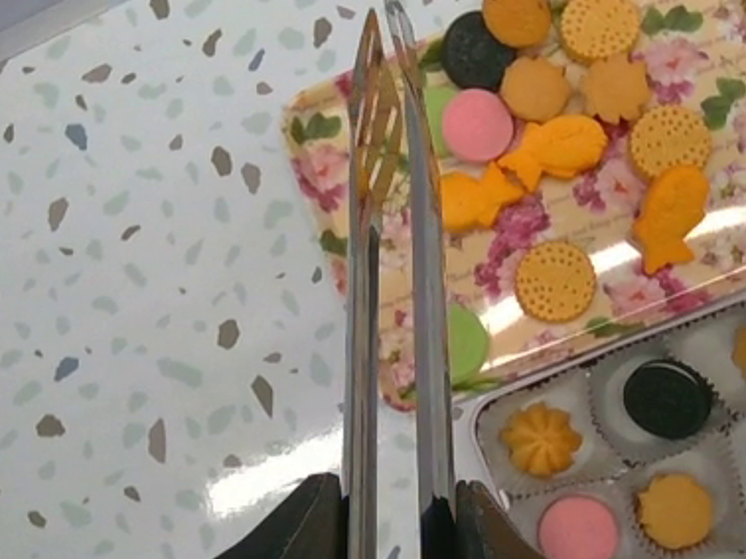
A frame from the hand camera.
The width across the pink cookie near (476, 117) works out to 4 centimetres.
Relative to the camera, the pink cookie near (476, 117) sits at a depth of 46 centimetres.
